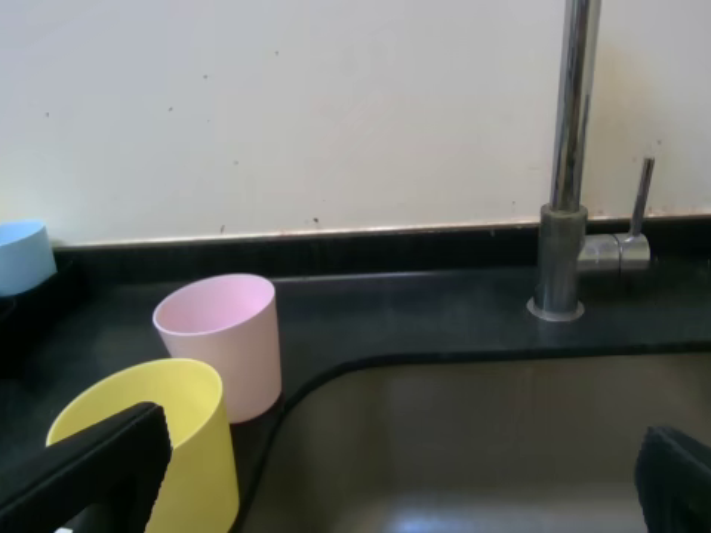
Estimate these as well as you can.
Poking the chrome faucet so it moves toward the image's vertical centre line: right or left side?
right
Would the horizontal pixel coordinate of the centre be larger than that of the chrome faucet?
no
